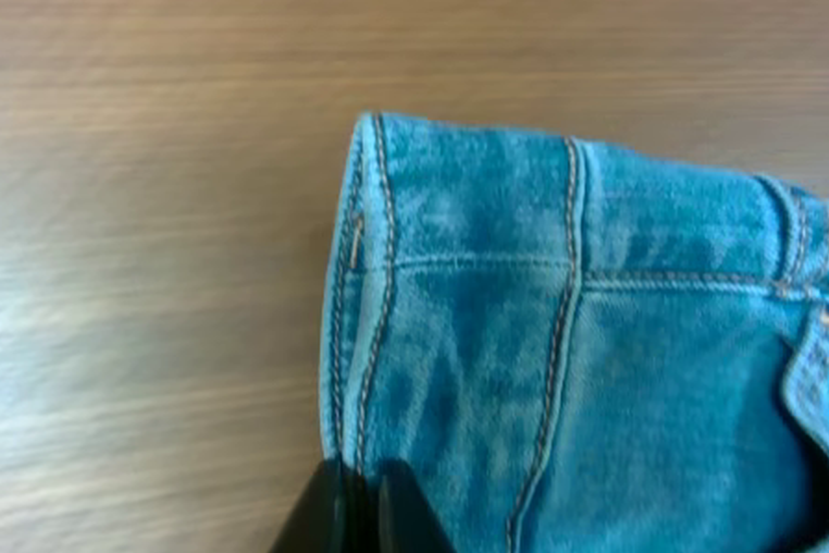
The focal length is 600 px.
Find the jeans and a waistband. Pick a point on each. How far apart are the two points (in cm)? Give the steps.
Jeans: at (641, 339), depth ≈ 14.1 cm
Waistband: at (485, 198), depth ≈ 13.4 cm
Gap across the image ≈ 5.0 cm
Depth gap = 14.1 − 13.4 = 0.7 cm
Straight-line distance = √(gap across the image² + depth gap²) = √(5.0² + 0.7²) = 5.0 cm
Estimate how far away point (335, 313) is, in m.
0.131
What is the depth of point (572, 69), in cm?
15.5
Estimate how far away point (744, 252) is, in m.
0.147
